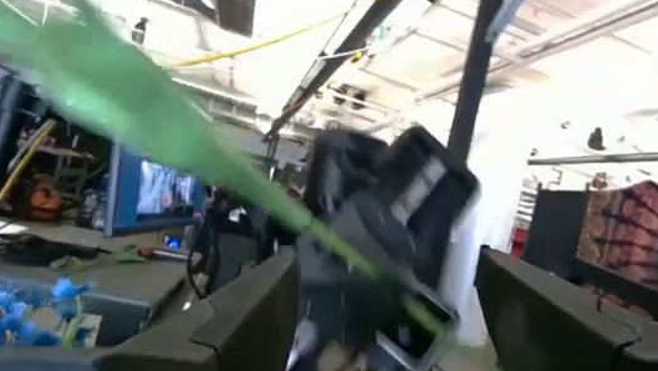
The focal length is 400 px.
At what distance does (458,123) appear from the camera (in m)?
0.71

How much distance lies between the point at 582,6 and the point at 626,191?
1706mm

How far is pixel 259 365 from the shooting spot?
7.5 centimetres

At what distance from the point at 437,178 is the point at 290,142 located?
5.33 metres

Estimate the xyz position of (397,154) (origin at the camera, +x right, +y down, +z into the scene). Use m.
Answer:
(0.042, -0.019, 0.246)

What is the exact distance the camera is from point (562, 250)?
2.51 m

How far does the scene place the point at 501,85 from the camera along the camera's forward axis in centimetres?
445.8

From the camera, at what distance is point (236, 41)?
4.59m

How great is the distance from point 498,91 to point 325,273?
4852mm

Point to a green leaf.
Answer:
(139, 91)

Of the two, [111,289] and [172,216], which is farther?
[172,216]

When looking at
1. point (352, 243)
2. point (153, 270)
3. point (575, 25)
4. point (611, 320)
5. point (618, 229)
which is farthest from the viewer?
point (575, 25)

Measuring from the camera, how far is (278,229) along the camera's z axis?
35.2cm

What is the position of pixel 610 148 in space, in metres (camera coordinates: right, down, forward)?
(3.049, -0.400, 4.163)

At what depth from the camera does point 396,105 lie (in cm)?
521.4

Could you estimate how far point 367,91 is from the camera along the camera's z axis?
5.30m

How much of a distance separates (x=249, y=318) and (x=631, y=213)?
8.576 feet

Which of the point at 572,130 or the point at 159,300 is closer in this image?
the point at 159,300
